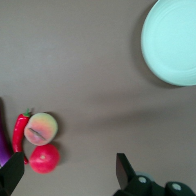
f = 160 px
Is the apple near (44, 158) on the left or right of the gripper as seen in the photo? -> Left.
How far to go forward till I'm level with the apple near (44, 158)? -> About 219 mm.
In the end effector's frame, what's the up/down move from the current aim to the apple near (44, 158)? -> Down: 116 mm.
